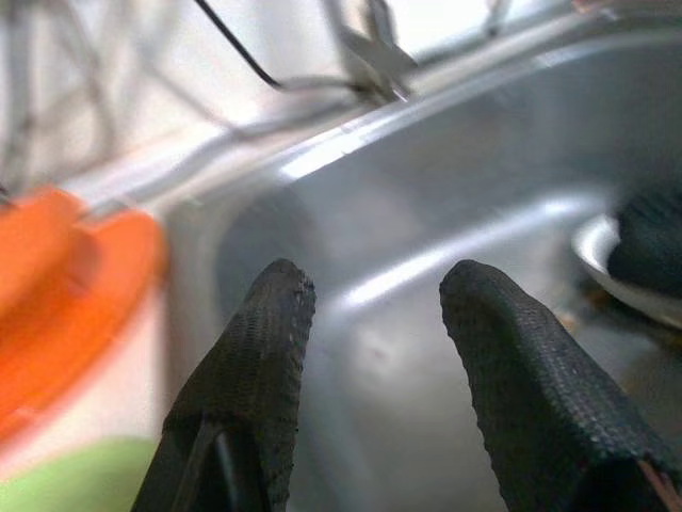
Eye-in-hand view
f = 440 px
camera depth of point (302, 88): 46 cm
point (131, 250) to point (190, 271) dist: 6 cm
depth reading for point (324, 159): 40 cm
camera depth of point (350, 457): 34 cm
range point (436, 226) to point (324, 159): 15 cm
